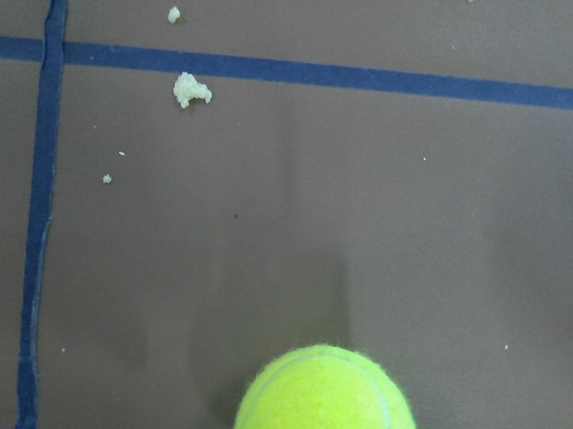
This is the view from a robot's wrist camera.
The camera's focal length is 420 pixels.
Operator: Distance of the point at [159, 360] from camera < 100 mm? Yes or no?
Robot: No
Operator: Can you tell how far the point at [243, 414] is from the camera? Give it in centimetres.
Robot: 14.6 cm
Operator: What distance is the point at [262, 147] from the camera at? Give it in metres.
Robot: 0.190 m
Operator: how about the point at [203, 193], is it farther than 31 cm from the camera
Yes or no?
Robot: No
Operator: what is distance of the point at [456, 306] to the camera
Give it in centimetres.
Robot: 19.5 cm
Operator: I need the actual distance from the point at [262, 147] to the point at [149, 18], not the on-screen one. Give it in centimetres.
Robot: 7.7 cm
